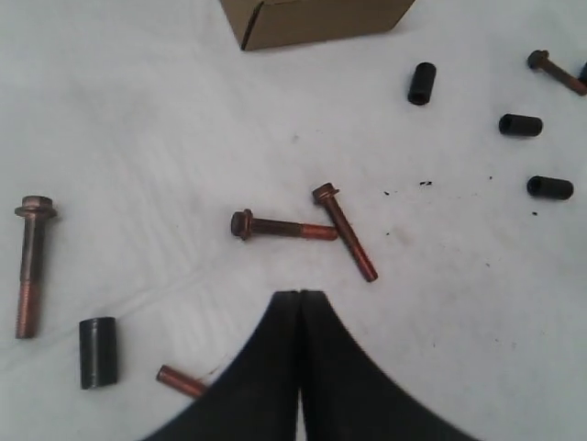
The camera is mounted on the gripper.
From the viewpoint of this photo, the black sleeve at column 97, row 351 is 9.0 in away.
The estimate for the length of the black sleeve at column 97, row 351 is 1.3 in.
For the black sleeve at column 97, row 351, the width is 0.8 in.
